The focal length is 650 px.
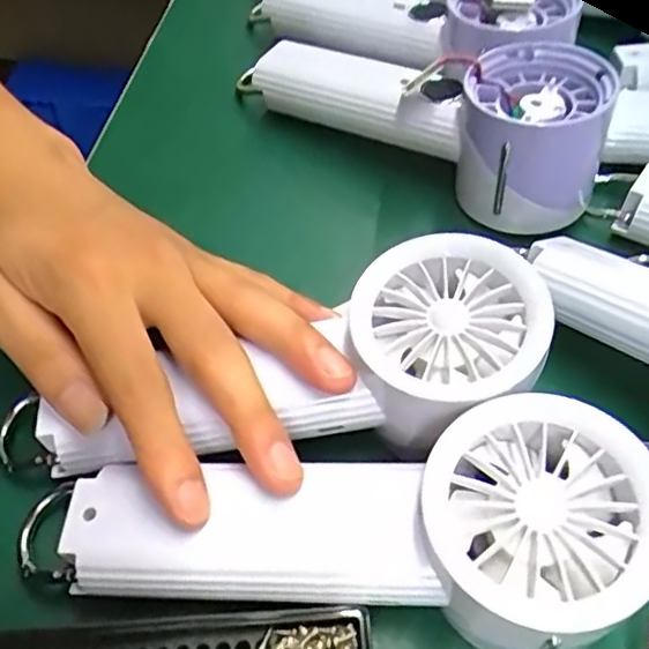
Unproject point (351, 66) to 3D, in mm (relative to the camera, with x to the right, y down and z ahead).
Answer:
(14, -131, 329)

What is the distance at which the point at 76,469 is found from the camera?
224mm

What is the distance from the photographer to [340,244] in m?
0.33

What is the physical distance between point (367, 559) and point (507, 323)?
0.09 m

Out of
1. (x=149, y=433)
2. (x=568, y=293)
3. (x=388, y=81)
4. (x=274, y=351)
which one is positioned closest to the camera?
(x=149, y=433)

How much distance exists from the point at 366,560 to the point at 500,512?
41mm

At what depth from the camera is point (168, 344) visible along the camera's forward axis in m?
0.22

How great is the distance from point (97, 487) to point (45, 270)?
0.240 feet

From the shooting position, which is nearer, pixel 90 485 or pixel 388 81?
pixel 90 485

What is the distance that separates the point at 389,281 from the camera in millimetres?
222

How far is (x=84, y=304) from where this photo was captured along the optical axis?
210mm

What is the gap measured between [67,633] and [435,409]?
131mm

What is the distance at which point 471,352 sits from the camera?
0.21 m

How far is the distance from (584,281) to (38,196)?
0.21 metres

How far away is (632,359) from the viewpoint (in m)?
0.24

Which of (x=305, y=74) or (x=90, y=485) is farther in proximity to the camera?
(x=305, y=74)

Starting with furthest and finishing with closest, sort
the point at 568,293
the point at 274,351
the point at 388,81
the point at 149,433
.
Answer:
the point at 388,81, the point at 568,293, the point at 274,351, the point at 149,433

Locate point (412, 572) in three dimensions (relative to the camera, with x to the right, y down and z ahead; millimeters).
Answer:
(25, 70, 183)

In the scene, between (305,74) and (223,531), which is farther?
(305,74)

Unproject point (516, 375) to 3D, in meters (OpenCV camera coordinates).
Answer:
(0.058, 0.016, 0.196)

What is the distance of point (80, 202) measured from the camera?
9.67 inches

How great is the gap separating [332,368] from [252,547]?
0.06m

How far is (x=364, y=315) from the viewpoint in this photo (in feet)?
0.70
